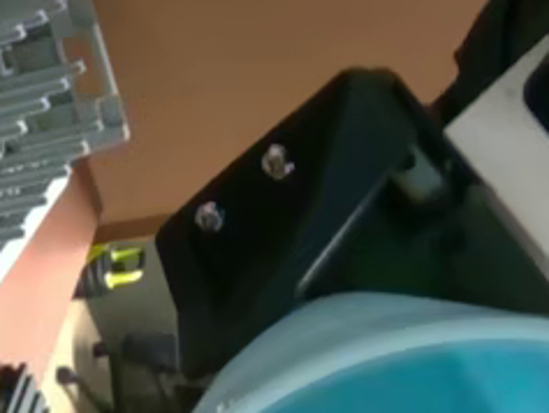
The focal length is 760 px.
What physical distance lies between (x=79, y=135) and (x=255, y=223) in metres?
0.553

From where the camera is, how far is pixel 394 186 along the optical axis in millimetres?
184

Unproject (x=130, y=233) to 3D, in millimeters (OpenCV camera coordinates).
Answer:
(-178, 33, 914)

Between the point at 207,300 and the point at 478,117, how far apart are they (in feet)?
0.255

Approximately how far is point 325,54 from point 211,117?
0.137 metres

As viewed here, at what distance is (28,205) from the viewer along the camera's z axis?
0.535 meters

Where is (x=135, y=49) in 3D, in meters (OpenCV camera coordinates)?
(-0.151, -0.166, 0.812)

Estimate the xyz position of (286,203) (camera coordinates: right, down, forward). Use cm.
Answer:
(0.2, 0.0, 17.4)

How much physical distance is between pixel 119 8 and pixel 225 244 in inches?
26.30

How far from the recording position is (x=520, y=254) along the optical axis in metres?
0.183

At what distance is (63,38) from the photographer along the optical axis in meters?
0.676

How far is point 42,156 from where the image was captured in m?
0.638

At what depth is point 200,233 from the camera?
7.11 inches

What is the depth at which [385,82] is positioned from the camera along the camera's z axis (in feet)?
0.576

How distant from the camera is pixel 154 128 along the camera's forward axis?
2.819 feet

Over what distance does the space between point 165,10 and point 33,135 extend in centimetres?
21.3

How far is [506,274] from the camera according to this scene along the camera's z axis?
0.605ft

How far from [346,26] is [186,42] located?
0.164 metres
